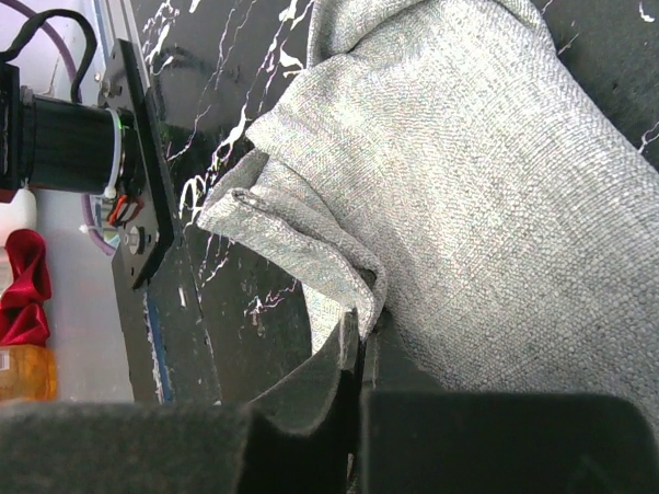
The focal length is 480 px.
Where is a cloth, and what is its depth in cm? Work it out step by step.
Position in the image: (18, 326)
Edges: (10, 344), (42, 238)
Size in pixels = sqrt((42 - 10)**2 + (344 - 238)**2) = 111 px
True size ~ 13.5 cm
Depth = focal length * true size / size in pixels = 480 * 13.5 / 111 = 58.4 cm
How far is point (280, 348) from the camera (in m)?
0.203
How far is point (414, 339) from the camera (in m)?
0.134
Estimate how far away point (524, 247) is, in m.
0.110
